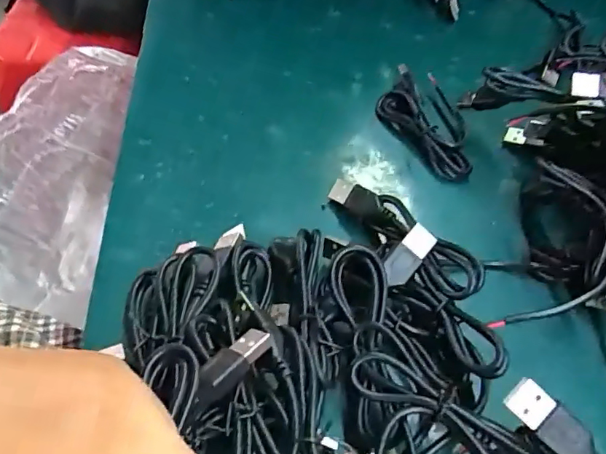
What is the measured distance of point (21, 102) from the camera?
53.0 centimetres

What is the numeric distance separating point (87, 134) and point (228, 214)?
389 millimetres

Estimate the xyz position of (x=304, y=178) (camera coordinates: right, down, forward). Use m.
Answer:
(0.001, -0.027, 0.295)

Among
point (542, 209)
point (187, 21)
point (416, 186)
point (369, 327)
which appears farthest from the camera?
point (187, 21)

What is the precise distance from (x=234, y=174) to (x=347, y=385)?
5.22 inches

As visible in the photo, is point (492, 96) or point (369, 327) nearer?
point (369, 327)

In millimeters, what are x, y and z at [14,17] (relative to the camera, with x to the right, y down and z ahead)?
(-466, -338, 859)

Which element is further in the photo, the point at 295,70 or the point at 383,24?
the point at 383,24

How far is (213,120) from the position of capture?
325 mm

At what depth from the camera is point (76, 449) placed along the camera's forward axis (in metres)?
0.109

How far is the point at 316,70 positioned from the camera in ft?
1.191

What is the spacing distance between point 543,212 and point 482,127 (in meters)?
0.076

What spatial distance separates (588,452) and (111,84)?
54.4 centimetres

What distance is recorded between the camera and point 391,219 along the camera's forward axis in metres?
0.263

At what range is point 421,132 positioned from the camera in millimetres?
313

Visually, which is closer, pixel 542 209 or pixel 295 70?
pixel 542 209

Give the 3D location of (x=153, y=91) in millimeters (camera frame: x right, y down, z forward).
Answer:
(-95, -86, 336)

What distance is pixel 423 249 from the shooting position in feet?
0.765

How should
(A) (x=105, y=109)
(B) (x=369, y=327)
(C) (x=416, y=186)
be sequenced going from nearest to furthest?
(B) (x=369, y=327) → (C) (x=416, y=186) → (A) (x=105, y=109)

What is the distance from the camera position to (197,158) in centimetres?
30.6

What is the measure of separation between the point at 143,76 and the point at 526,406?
29.5 centimetres

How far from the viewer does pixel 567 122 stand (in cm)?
29.4

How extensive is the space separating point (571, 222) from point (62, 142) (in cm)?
51.5
